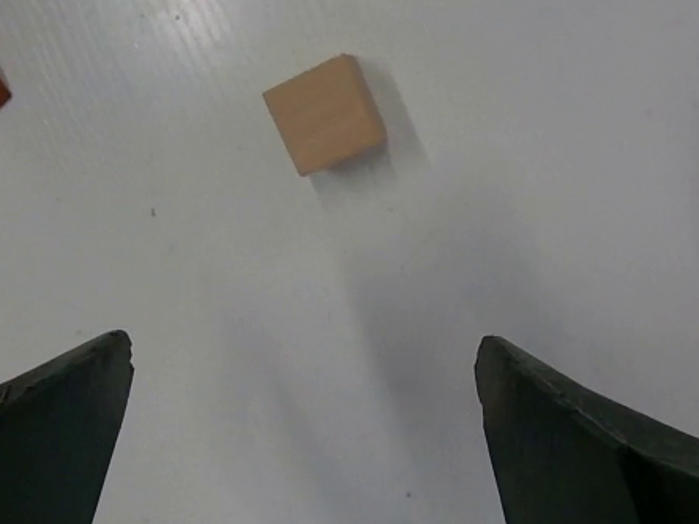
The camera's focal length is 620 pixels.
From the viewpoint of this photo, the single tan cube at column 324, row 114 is 20 cm away.
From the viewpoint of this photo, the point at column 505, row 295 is 24 cm away.
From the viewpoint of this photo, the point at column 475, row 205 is 23 cm away.
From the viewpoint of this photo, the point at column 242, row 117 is 23 cm away.
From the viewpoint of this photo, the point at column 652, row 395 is 24 cm away.
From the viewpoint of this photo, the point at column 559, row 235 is 23 cm away.
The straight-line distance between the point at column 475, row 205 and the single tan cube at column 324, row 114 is 7 cm.
